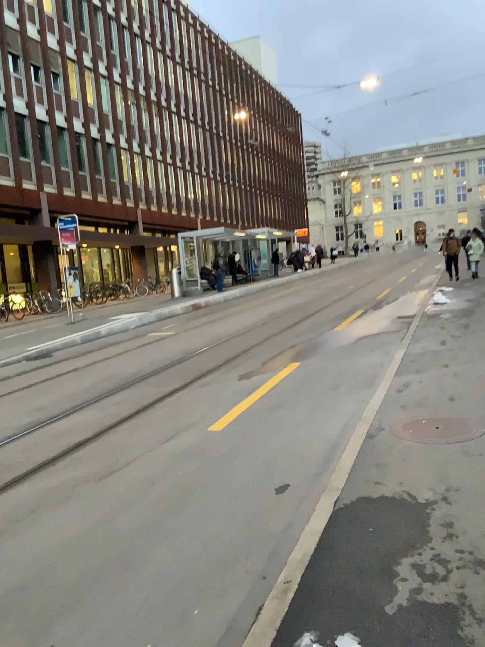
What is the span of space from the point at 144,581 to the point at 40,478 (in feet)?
6.50

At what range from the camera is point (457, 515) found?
3006mm

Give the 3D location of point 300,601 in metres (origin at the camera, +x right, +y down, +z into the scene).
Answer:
(0.27, 1.31, 2.47)

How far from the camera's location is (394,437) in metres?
4.36

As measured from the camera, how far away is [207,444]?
4.98 metres

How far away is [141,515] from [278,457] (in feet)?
4.12

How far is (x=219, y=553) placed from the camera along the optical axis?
3.11 m

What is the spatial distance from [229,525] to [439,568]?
4.41 ft

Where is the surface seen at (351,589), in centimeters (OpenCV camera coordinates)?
(51, 125, 248)

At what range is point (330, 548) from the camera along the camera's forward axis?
2.88 m

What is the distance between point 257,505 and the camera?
144 inches

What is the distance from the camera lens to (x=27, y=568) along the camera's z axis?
10.4 feet

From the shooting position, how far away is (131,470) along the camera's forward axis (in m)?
4.56

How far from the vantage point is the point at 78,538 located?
11.4 ft

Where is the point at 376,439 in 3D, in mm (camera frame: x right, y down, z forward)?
(1092, 998, 4359)
